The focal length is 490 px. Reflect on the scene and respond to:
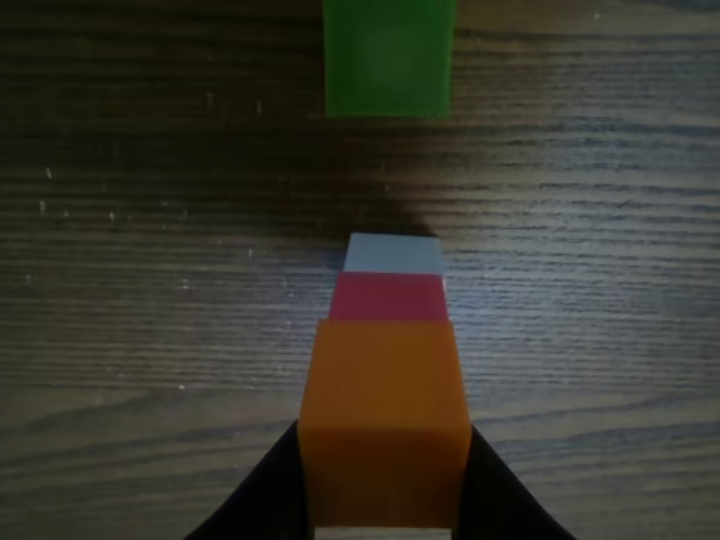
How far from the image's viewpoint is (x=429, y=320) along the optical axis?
0.327 feet

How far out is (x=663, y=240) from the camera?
0.138m

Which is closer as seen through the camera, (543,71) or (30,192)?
(543,71)

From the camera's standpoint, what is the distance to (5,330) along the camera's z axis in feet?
0.546

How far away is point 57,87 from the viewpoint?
0.130m

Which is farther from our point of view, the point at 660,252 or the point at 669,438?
the point at 669,438

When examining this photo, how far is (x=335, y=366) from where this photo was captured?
3.44 inches

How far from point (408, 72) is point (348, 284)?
0.048 m

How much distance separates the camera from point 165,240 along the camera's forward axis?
14.8 centimetres

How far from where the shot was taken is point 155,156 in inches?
5.38

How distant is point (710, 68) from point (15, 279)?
0.208m

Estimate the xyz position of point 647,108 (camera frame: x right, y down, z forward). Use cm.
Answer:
(7.5, -4.2, 12.3)

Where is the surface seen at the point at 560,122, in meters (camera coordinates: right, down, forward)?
(0.053, -0.039, 0.126)

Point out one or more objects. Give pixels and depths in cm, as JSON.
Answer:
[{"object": "white cube", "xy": [395, 257], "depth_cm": 12.7}, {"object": "desk", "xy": [687, 300], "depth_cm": 14.6}, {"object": "red cube", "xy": [387, 297], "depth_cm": 10.8}, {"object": "green cube", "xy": [387, 60], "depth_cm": 9.9}, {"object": "orange cube", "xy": [386, 405], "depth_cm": 7.9}, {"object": "worktop", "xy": [657, 225], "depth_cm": 13.7}]

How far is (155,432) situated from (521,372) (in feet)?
0.445

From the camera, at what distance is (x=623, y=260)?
142 mm

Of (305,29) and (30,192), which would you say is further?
(30,192)

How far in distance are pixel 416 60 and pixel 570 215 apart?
67 mm
